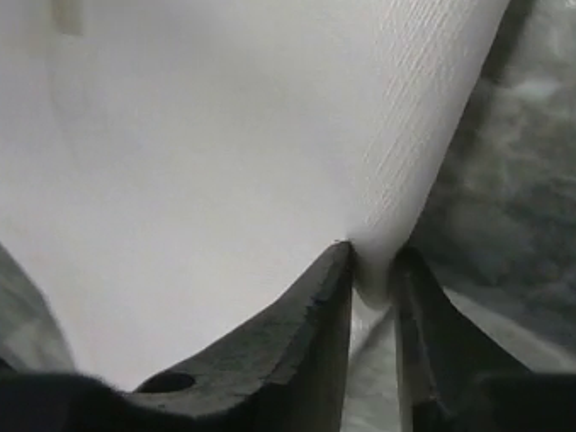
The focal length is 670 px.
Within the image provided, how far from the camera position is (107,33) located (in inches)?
6.95

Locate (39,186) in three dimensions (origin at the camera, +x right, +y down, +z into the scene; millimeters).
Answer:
(-87, -11, 253)

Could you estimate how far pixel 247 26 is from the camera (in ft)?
0.465

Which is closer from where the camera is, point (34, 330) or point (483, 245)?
point (483, 245)

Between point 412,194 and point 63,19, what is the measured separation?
109 millimetres

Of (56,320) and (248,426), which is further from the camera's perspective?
(56,320)

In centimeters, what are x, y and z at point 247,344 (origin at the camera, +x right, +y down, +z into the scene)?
(-0.5, 1.7, 9.3)

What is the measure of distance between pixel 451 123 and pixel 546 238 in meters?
0.029

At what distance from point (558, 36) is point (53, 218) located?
204 mm

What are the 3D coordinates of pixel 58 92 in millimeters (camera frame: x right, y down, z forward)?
(-67, -37, 209)

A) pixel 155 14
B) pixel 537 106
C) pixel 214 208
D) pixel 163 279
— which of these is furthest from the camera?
pixel 163 279

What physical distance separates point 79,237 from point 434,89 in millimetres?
169

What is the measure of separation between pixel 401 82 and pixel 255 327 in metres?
0.053

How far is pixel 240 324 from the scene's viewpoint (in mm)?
212

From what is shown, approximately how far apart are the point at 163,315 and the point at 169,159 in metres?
0.074

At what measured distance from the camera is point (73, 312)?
29.4 cm

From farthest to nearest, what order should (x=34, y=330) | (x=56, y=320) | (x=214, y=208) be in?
(x=34, y=330), (x=56, y=320), (x=214, y=208)

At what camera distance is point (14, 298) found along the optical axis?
0.343 m

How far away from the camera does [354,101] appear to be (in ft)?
0.436

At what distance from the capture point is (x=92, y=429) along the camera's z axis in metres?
0.044

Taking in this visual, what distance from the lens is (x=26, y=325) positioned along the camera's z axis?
1.155 ft

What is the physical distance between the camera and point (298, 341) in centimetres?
9.5

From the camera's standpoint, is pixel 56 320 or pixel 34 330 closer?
pixel 56 320
